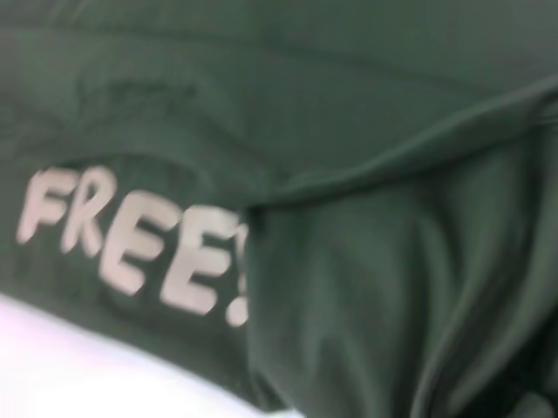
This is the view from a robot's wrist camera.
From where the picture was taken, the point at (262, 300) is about 9.8 inches away.
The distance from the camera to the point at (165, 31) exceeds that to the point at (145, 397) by 2.2 inches.
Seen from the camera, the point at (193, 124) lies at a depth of 11.6 inches.
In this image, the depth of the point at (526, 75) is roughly 9.2 inches.
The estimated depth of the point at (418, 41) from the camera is 10.1 inches.
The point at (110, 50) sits 13.2 inches from the camera.
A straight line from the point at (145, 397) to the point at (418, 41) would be 8.7 inches long.
